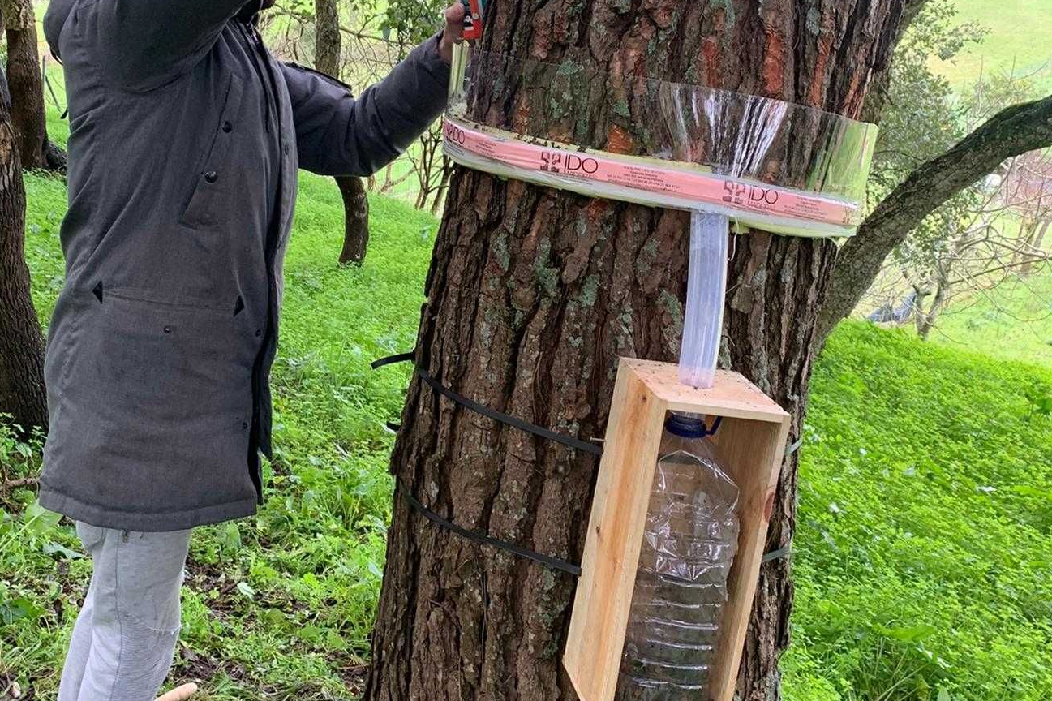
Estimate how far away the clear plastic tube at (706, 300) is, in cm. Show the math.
Opposite edges: (712, 212), (696, 388)
Actual span ≈ 24.6 cm
Span in the image = √((712 − 696)² + (388 − 212)²) = 177 px
Focal length ≈ 930 px
Depth = focal length × actual span ÷ span in the image = 930 × 24.6 ÷ 177 = 129.3 cm
